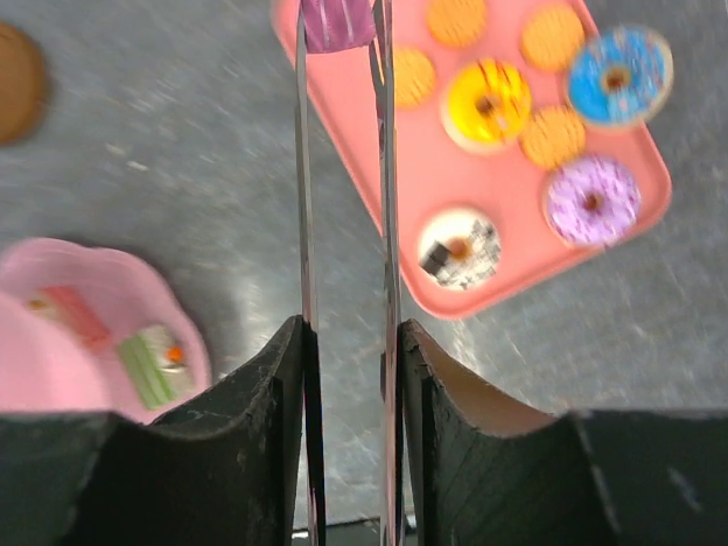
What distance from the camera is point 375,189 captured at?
383 mm

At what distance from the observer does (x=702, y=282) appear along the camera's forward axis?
370mm

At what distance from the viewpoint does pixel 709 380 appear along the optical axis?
37.4cm

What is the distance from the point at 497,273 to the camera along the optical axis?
38.0 centimetres

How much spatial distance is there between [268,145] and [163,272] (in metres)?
0.15

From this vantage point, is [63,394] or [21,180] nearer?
[63,394]

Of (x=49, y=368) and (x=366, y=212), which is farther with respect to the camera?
(x=366, y=212)

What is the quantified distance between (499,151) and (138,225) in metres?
0.32

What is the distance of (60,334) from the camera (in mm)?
297

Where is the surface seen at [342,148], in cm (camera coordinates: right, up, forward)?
(-1.8, 10.4, 38.3)

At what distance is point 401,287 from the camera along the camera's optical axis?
38.9 cm

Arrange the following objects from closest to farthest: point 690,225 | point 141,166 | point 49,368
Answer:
point 49,368 → point 690,225 → point 141,166

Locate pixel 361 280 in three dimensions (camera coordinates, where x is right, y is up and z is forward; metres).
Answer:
(-0.002, -0.006, 0.394)

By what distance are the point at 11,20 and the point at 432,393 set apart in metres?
0.52

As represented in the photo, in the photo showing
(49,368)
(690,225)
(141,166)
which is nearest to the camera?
(49,368)

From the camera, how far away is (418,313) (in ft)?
1.28

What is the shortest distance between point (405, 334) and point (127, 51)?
0.41 meters

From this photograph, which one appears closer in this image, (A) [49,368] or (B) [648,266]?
(A) [49,368]

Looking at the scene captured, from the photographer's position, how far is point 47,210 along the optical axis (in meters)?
0.42

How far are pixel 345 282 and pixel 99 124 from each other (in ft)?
0.87

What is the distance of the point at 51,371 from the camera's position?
1.018 feet

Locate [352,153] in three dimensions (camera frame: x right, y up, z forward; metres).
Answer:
(-0.009, 0.100, 0.383)

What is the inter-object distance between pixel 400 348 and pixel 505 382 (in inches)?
10.87
